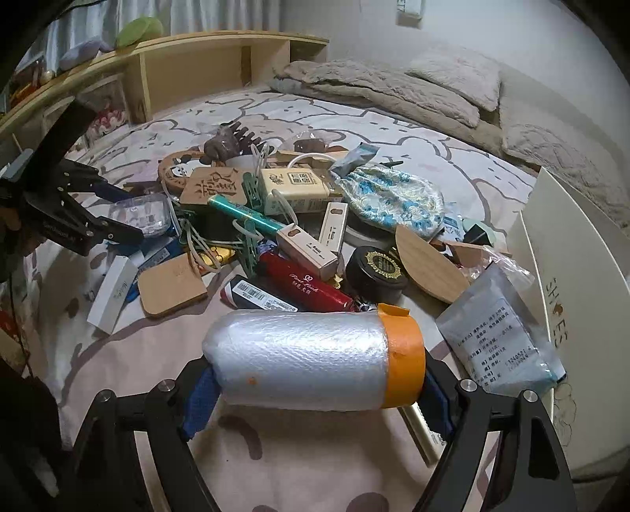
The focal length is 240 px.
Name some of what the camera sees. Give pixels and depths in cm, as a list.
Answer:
- silvery orange-capped plastic roll [311, 358]: 8.5 cm

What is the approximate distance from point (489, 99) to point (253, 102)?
877 millimetres

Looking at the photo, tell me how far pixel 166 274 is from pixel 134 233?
0.196 ft

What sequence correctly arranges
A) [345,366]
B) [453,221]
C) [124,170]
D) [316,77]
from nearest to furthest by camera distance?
[345,366] < [453,221] < [124,170] < [316,77]

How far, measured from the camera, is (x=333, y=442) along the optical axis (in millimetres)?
112

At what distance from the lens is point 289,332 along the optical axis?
0.092m

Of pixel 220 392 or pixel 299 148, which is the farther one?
pixel 299 148

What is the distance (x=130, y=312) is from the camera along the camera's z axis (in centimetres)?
15.6

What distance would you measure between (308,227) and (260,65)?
3.988ft

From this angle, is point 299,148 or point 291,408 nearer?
point 291,408

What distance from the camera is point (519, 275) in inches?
6.19

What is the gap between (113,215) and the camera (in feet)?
0.637

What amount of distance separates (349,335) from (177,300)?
0.142m

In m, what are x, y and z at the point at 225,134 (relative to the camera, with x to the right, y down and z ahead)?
(-0.133, -0.197, 0.295)

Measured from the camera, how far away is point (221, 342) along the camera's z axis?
3.47 inches

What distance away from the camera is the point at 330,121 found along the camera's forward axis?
561 mm

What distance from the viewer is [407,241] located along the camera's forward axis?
0.190 meters

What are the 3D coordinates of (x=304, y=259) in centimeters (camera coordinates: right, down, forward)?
(-1.0, -0.9, 18.3)
